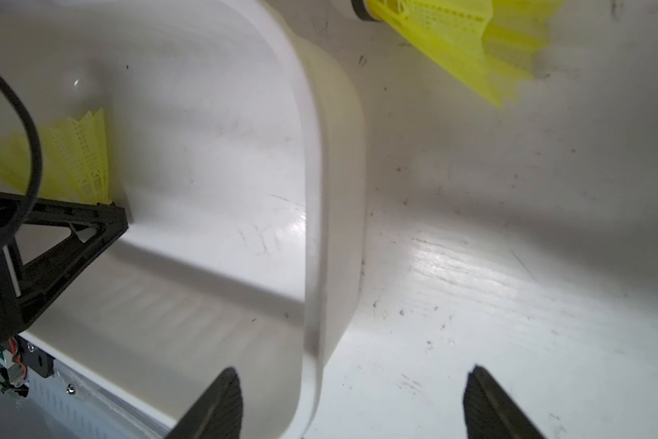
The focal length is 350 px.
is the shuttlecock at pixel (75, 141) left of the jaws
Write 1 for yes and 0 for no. 1
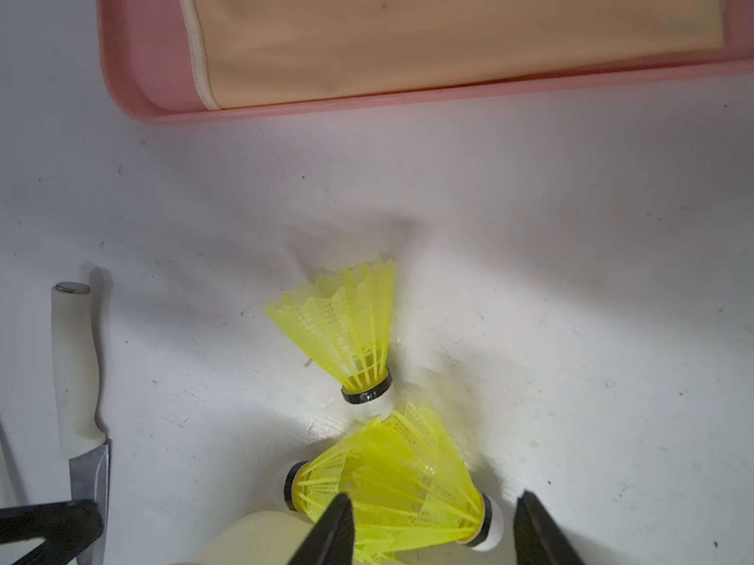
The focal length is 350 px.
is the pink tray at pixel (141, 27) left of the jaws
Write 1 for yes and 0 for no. 1
